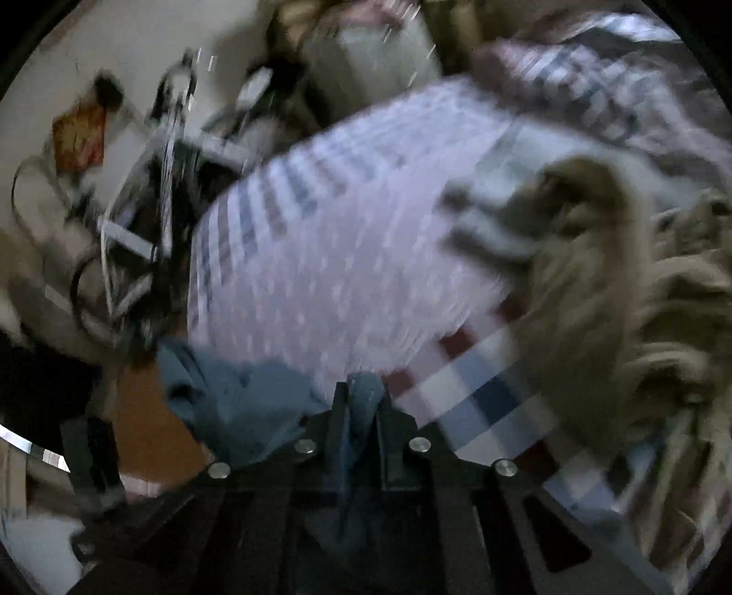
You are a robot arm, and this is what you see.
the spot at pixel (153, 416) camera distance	40.8 inches.
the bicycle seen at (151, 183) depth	42.6 inches.
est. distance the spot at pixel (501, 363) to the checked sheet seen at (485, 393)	0.8 inches.
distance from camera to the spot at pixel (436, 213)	9.9 inches.
